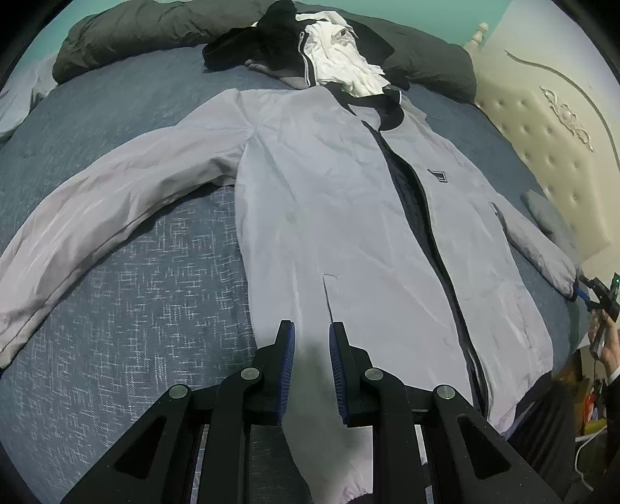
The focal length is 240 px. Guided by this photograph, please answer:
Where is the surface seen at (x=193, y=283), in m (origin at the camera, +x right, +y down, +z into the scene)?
(-0.107, 0.017, 0.201)

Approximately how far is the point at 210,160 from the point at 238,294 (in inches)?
5.48

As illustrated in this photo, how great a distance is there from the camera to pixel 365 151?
13.33 inches

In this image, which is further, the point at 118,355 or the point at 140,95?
the point at 140,95

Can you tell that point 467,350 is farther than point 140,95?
No

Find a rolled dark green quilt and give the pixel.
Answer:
[154, 30]

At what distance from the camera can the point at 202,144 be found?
0.779 feet

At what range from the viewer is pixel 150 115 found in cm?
28.4

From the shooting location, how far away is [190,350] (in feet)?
0.575

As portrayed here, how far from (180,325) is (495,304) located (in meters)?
0.404

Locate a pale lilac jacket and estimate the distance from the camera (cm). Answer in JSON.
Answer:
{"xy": [329, 202], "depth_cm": 27.3}

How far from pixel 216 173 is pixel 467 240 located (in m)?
0.371

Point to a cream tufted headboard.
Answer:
(543, 147)

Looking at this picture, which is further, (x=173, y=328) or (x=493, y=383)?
(x=493, y=383)

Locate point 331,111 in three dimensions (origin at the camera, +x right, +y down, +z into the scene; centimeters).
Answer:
(3.8, -27.3, 36.4)

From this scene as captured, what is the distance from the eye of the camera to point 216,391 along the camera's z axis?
2.75 inches

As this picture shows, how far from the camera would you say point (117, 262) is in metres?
0.180

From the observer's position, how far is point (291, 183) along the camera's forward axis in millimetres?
266

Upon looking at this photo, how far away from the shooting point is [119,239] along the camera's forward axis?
178 mm

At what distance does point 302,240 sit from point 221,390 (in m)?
0.186
